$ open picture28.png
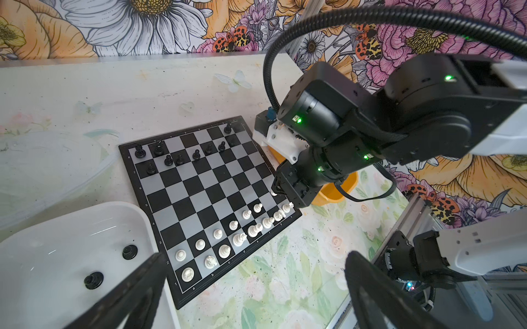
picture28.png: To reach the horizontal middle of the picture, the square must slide right.
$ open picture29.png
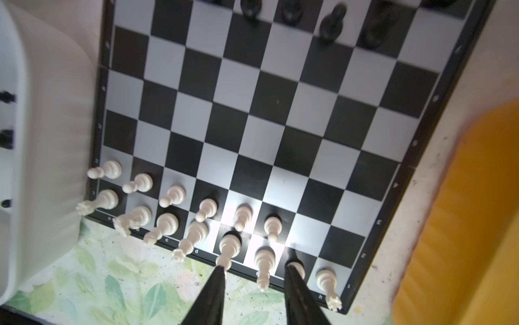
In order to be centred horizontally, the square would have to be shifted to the left.
